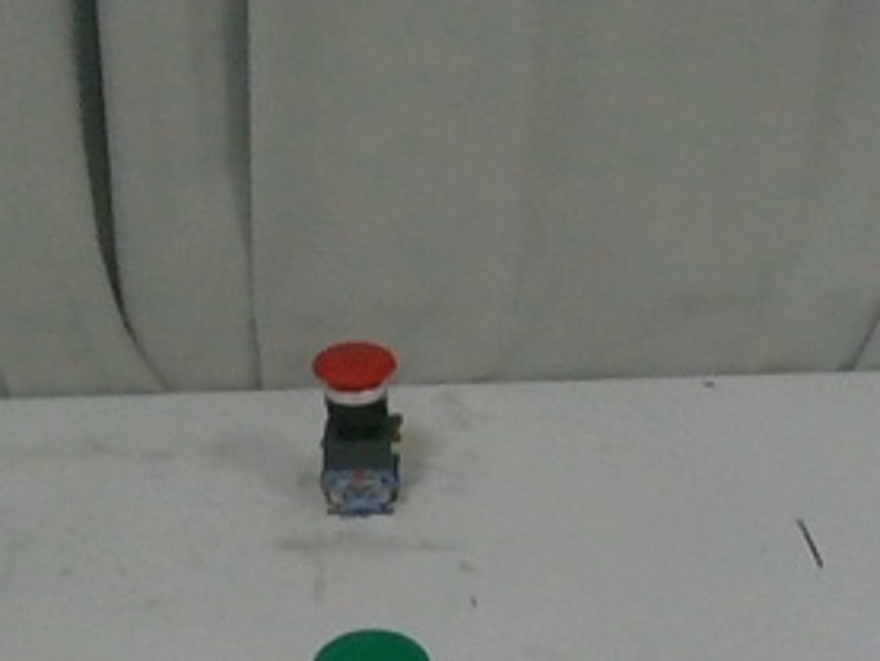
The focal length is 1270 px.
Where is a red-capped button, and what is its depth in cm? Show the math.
Location: (357, 363)
Edges: (312, 368), (395, 368)
Span in pixels = 395 - 312 = 83 px
True span ~ 3.7 cm
Distance = focal length * true span / span in pixels = 1270 * 3.7 / 83 = 56.6 cm
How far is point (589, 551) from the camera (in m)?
0.574
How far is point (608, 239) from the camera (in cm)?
65.4
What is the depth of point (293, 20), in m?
0.576
